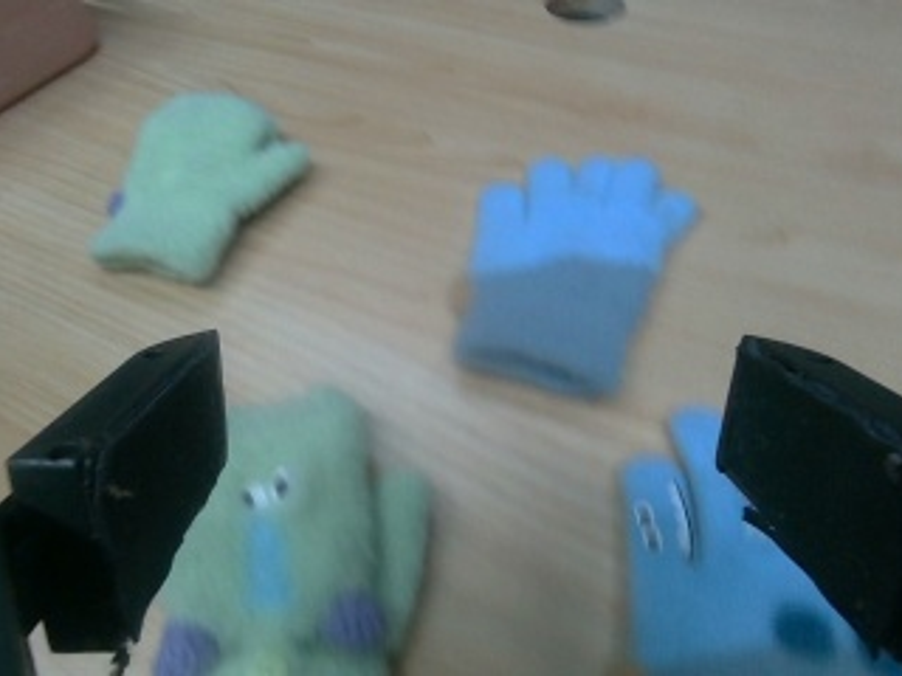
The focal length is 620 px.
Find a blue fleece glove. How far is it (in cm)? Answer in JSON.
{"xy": [579, 232], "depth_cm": 24.8}
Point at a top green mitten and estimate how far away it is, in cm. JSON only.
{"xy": [215, 164], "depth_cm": 27.4}
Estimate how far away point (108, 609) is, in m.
0.07
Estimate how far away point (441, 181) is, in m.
0.29
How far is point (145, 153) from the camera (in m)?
0.29
